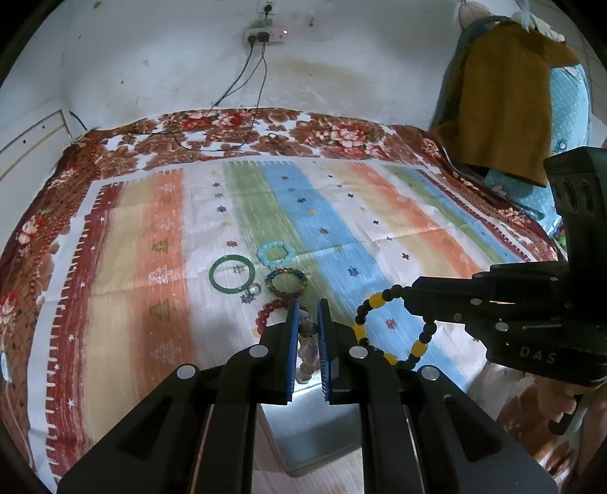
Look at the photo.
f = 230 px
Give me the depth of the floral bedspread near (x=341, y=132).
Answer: 952 mm
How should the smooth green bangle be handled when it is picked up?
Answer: Gently, by its rim
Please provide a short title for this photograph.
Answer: Grippers Among Colourful Bracelets
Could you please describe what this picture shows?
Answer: Black gripper jaws reach over a striped cloth where several bracelets lie near a grey tray, while a second black gripper at the right holds up a beaded bracelet.
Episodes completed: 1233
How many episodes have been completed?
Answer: 1233 episodes
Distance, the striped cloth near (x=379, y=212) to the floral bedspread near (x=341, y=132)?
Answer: 572 mm
